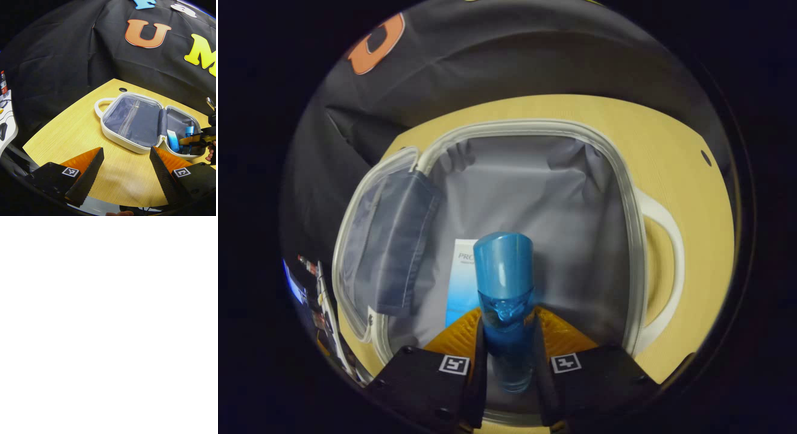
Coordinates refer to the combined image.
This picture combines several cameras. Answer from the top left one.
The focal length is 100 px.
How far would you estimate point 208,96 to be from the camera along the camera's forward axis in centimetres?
38.0

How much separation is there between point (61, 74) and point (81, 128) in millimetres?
540

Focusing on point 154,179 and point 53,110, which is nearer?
point 154,179

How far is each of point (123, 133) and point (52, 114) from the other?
0.80 m

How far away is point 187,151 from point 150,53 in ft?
2.06

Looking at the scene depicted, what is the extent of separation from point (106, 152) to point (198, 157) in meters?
0.33

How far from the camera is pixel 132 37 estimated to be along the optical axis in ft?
1.47

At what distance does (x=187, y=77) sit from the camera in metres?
0.41

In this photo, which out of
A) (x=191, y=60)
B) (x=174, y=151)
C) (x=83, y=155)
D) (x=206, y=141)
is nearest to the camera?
(x=83, y=155)

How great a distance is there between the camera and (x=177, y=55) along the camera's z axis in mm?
380

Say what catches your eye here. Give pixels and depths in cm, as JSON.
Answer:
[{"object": "zipped divider", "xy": [130, 119], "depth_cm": 31.1}, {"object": "white suitcase", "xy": [130, 141], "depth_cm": 23.1}, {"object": "wooden table", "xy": [73, 132], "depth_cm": 29.6}, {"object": "blue bottle", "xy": [188, 133], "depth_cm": 24.3}, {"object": "white-and-blue tube", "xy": [172, 140], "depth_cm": 27.3}]

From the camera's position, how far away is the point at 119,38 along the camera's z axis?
0.48 meters

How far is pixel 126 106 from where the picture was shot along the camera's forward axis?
36.9 cm

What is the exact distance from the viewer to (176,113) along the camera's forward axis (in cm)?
37.7

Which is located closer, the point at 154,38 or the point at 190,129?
the point at 190,129

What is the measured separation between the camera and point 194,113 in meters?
0.47

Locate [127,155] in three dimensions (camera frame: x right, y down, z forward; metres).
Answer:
(0.051, 0.162, 0.249)

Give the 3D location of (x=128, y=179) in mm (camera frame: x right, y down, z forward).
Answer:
(41, 221, 184)
